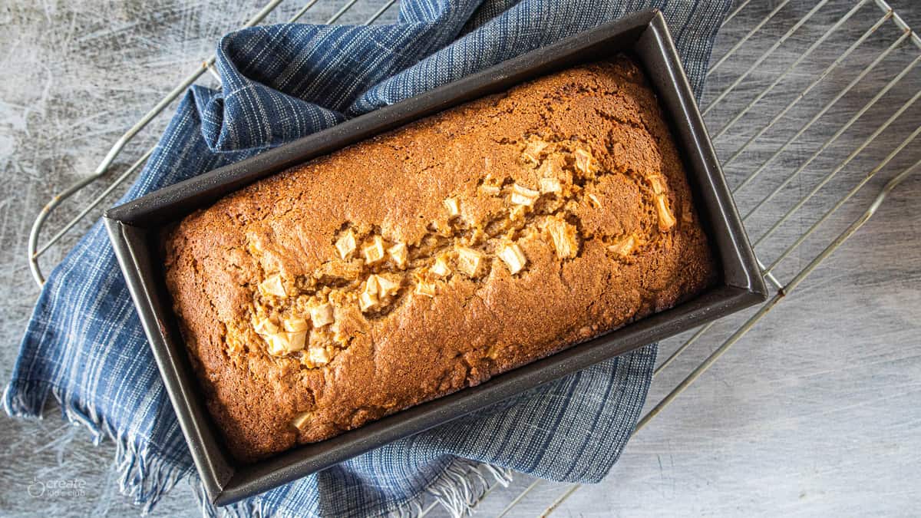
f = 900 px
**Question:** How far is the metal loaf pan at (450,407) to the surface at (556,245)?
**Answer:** ~3.0 inches

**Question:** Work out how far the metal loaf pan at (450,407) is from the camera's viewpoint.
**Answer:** ~13.9 inches

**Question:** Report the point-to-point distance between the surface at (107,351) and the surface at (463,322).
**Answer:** ~6.5 inches

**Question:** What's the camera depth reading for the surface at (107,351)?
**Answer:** ~15.8 inches

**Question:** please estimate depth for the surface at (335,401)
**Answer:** ~14.0 inches

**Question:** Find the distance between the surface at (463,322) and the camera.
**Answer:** ~14.0 inches

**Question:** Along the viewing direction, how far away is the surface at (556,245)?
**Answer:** ~14.1 inches

